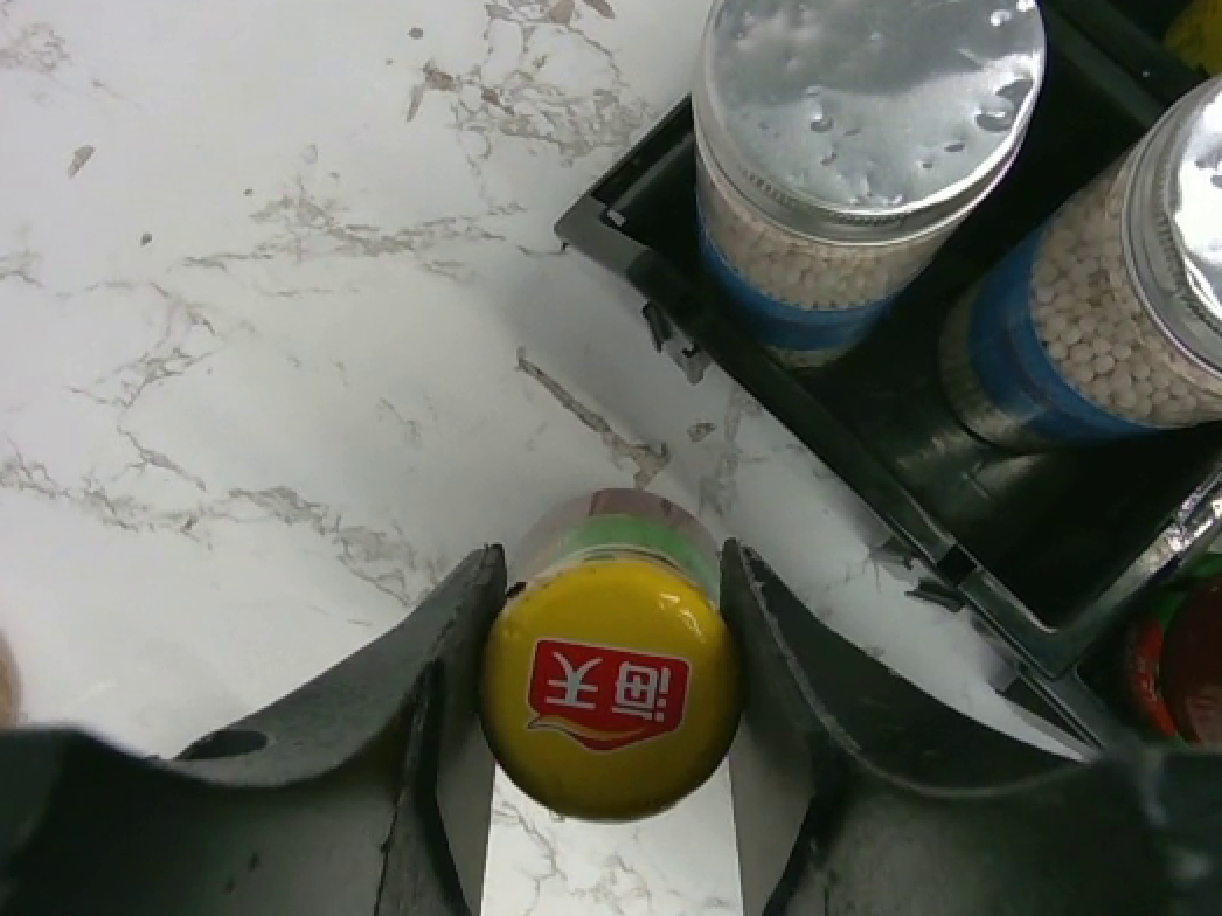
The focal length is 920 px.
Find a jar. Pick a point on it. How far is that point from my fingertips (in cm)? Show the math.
Where the fingertips would meet: pixel (615, 569), depth ~ 14.9 cm
Jar: pixel (870, 75), depth ~ 15.0 cm
Ahead = object depth - fingertip depth = 15.0 - 14.9 = 0.1 cm
Right of the fingertips ~ 4.2 cm
Down from the fingertips ~ -8.1 cm
Distance = sqrt(ahead**2 + right**2 + down**2) = sqrt(0.1**2 + 4.2**2 + (-8.1)**2) = 9.1 cm
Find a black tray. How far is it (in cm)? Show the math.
Location: (1082, 533)
Edges: (818, 452), (1179, 63)
Span in the image = sqrt((1179 - 818)**2 + (452 - 63)**2) = 531 px
Physical span ~ 13.0 cm
Depth = focal length * physical span / span in the image = 920 * 13.0 / 531 = 22.5 cm
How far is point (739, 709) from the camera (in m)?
0.116
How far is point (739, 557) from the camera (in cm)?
13.6
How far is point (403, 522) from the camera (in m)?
0.307
